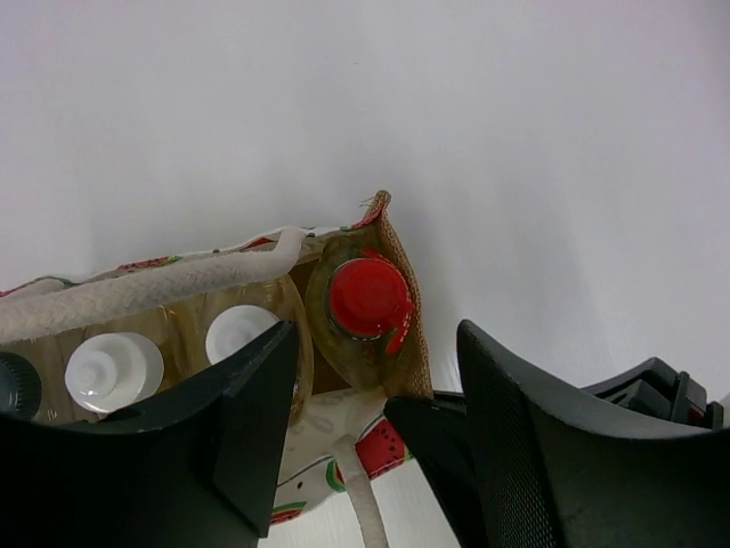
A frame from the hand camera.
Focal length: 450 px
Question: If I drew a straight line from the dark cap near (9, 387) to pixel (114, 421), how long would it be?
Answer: Close to 0.140m.

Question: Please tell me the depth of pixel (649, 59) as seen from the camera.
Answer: 0.429m.

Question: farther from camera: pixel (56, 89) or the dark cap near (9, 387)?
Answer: It would be pixel (56, 89).

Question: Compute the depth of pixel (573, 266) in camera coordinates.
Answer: It's about 0.388m away.

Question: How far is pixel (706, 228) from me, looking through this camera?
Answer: About 0.408m.

